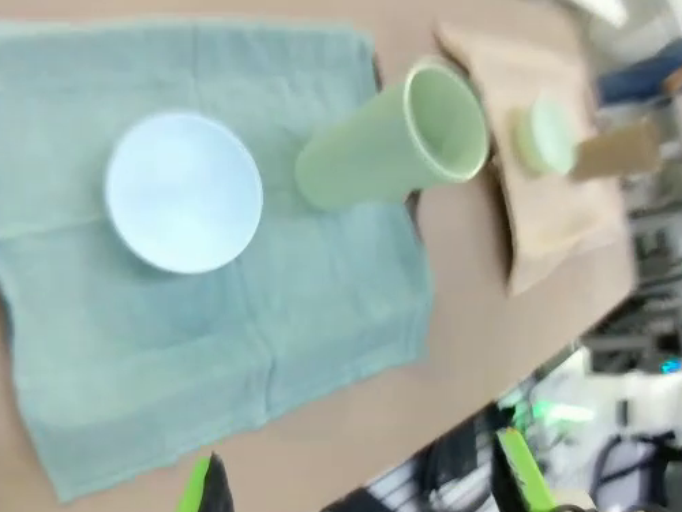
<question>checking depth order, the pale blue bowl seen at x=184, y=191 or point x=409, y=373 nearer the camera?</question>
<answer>The pale blue bowl seen at x=184, y=191.</answer>
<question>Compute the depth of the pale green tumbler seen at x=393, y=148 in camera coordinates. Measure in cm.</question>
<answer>34.4 cm.</answer>
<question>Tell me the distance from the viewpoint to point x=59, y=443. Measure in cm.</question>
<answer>29.8 cm.</answer>
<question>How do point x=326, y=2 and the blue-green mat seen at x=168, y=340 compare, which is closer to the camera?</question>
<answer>The blue-green mat seen at x=168, y=340.</answer>
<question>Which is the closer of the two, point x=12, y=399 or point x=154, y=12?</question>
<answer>Point x=12, y=399.</answer>
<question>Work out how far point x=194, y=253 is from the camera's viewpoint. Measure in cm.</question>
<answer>34.7 cm.</answer>
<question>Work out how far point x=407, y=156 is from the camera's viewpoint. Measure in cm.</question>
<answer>34.3 cm.</answer>
